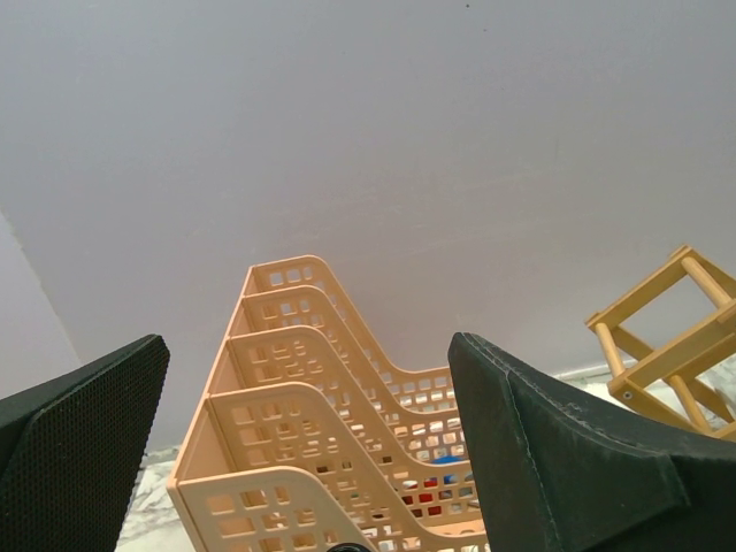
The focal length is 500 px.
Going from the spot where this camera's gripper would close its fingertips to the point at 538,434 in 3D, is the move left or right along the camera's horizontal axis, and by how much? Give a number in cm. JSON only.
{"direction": "right", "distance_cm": 4.9}

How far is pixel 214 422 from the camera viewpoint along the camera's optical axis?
0.348 m

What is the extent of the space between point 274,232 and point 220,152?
4.45 inches

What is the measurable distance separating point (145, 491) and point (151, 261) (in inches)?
12.21

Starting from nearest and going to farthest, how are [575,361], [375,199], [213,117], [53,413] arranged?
[53,413] → [213,117] → [375,199] → [575,361]

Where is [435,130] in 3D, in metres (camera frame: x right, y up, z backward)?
(0.075, 0.165, -0.573)

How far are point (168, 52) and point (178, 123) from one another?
0.073 meters

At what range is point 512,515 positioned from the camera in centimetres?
10.5

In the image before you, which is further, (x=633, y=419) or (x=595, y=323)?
(x=595, y=323)

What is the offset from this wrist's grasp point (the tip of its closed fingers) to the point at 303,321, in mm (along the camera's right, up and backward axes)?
(-49, -26, -357)

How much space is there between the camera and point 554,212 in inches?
24.84

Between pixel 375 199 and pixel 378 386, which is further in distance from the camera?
pixel 375 199

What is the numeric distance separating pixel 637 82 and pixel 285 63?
390 millimetres

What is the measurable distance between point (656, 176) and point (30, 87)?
72.6 centimetres

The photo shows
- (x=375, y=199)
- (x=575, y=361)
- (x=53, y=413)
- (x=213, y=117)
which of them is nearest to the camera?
(x=53, y=413)

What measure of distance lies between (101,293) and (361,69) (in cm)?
42.1

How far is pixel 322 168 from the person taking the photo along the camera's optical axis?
22.75 inches

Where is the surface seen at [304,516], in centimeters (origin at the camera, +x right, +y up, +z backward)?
(-3.9, -14.7, -29.8)

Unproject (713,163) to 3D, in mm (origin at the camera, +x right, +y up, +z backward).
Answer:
(414, 135, -627)

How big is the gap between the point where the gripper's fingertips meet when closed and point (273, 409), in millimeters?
235

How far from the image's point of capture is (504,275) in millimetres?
661

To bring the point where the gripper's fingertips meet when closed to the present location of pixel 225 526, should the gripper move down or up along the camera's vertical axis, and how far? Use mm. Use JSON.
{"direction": "down", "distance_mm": 131}

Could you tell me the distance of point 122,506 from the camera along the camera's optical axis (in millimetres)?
113

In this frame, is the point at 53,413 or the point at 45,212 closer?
the point at 53,413

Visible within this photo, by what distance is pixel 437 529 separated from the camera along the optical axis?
52.0 cm

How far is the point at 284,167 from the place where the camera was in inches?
22.53

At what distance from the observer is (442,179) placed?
0.598 m
